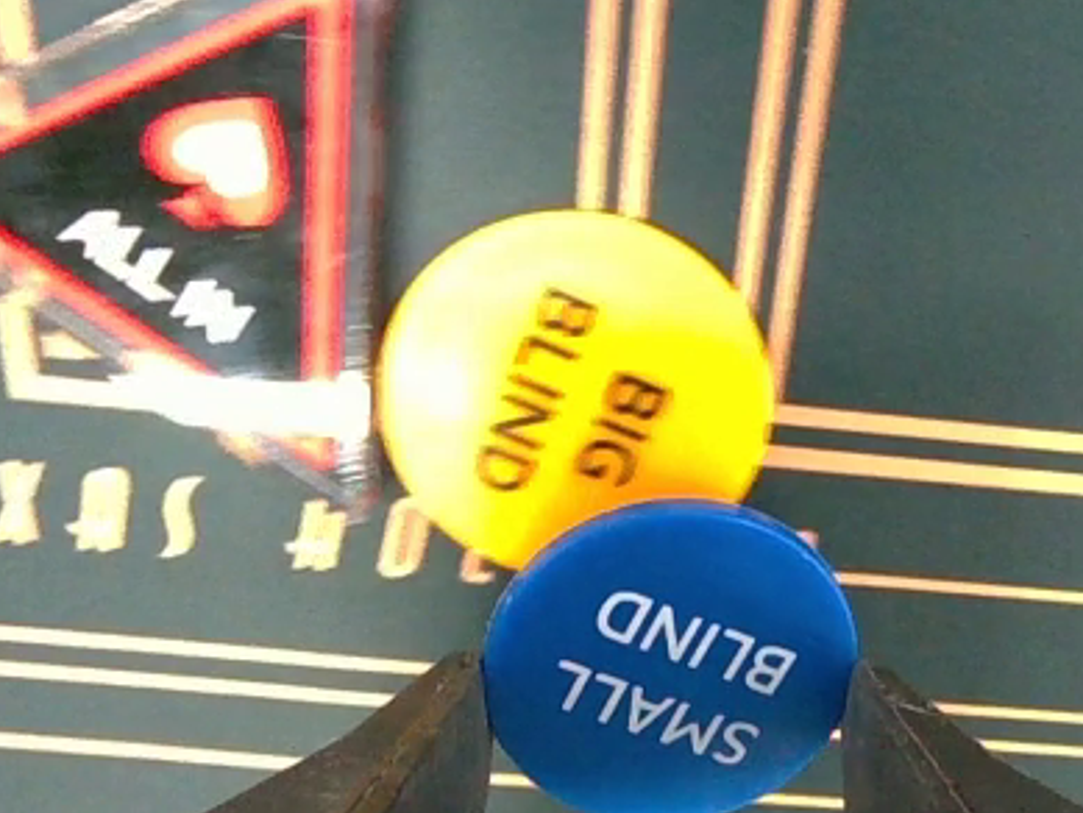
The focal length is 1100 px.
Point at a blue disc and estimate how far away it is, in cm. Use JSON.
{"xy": [672, 627], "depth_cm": 13.7}
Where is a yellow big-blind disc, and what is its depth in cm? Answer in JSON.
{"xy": [563, 382], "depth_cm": 13.7}
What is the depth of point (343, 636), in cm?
15.7
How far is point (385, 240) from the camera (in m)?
0.13
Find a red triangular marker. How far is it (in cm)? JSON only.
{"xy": [171, 199], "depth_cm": 12.5}
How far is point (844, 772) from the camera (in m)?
0.10
